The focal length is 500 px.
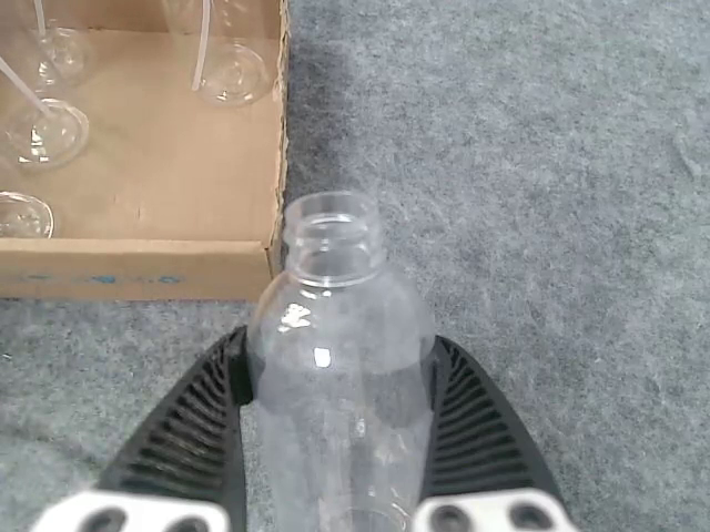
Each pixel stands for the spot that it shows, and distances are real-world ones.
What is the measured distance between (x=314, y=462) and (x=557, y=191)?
0.19 m

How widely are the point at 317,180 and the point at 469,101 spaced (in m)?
0.10

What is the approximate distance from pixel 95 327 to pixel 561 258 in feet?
0.69

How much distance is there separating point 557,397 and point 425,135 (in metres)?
0.14

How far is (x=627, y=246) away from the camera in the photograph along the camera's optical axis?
244 millimetres

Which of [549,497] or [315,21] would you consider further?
[315,21]

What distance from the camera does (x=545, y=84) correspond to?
0.28 meters

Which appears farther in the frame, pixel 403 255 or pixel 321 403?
pixel 403 255

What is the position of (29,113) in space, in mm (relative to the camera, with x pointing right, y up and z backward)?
(-167, 77, -248)

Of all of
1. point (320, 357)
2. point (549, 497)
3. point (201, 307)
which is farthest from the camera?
point (201, 307)

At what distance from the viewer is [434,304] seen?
0.23 m

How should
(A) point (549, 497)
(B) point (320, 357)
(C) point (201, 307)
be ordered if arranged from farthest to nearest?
(C) point (201, 307) → (B) point (320, 357) → (A) point (549, 497)

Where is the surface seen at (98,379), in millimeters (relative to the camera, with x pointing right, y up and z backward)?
(-109, -45, -204)

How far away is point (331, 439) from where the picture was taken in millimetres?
124

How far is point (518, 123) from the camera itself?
0.27 metres

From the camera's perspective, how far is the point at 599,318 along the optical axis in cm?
22.8

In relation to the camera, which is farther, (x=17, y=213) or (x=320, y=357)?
(x=17, y=213)

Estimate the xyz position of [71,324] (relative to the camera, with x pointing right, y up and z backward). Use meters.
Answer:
(-0.125, -0.024, -0.213)

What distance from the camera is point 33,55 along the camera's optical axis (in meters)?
0.26

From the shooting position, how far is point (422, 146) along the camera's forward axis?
258mm

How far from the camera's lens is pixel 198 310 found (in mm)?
218

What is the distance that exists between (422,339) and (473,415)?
0.090 ft

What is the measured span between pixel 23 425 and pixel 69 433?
19mm
